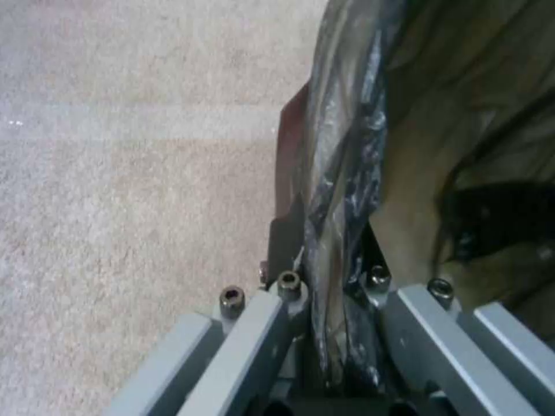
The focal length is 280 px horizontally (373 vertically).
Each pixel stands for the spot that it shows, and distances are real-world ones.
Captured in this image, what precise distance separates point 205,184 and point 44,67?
27.3 centimetres

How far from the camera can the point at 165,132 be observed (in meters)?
0.378

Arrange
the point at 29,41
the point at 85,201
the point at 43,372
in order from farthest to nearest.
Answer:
the point at 29,41 → the point at 85,201 → the point at 43,372

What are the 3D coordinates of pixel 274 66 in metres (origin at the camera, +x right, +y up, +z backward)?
(-0.005, 0.170, -0.445)

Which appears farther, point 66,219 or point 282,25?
point 282,25

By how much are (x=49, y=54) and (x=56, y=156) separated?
14.2cm

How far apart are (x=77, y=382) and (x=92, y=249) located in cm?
10.2

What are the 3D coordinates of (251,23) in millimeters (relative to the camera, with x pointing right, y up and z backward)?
(-44, 236, -474)

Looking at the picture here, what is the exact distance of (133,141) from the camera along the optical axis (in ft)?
1.204

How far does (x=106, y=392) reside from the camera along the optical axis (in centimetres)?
27.1

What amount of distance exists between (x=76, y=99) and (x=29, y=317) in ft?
0.714

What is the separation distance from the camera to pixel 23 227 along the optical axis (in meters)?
0.324

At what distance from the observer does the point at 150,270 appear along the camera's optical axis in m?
0.311

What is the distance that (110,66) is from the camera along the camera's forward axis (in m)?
0.409

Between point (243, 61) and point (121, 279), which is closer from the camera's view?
point (121, 279)

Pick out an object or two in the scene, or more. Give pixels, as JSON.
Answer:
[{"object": "trash can", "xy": [347, 150]}]

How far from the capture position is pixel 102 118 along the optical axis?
0.375m

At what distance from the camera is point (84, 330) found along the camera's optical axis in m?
0.288
